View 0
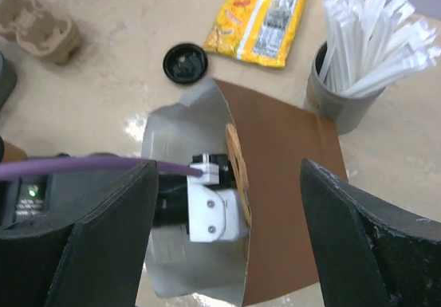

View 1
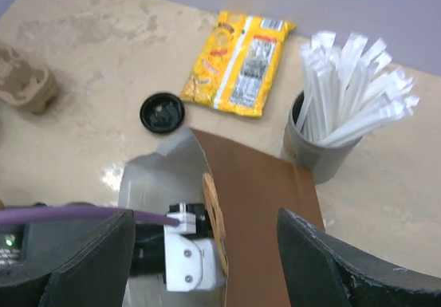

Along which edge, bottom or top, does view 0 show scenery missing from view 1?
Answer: bottom
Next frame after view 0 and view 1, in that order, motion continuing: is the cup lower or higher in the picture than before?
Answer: lower
